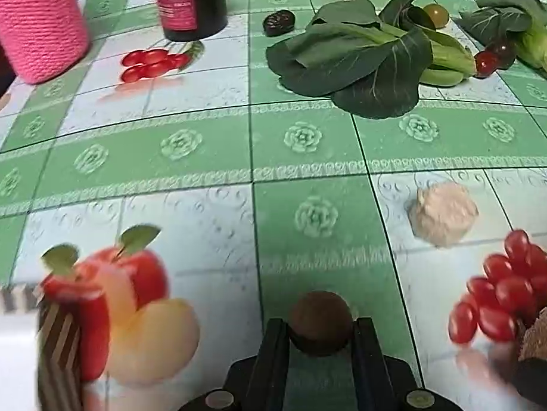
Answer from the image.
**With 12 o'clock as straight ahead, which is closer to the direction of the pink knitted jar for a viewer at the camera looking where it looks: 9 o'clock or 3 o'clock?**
9 o'clock.

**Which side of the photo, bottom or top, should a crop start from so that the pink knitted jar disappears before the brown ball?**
Top.

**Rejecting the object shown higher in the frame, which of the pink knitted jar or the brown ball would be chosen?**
The brown ball.

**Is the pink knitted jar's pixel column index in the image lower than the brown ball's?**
Yes.

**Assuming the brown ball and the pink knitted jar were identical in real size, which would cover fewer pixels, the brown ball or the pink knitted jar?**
The pink knitted jar.

